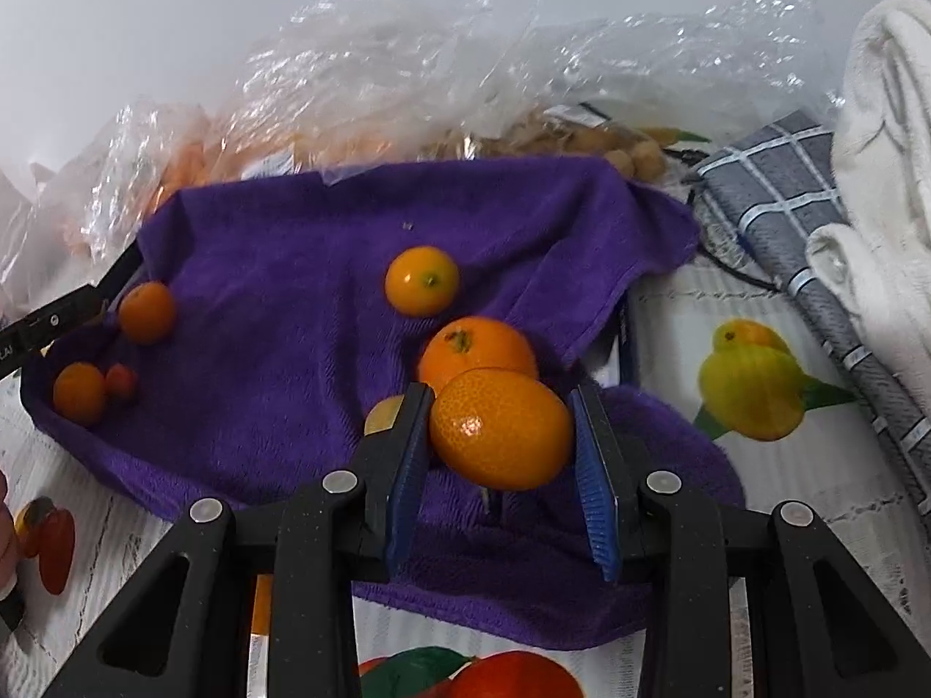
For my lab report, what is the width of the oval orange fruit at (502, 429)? Maybe 3.4 centimetres.
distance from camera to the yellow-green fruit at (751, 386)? It's 16.5 centimetres away.
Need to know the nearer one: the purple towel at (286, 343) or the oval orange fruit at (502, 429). The nearer one is the oval orange fruit.
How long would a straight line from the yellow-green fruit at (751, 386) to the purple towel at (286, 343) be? I get 21.4 centimetres.
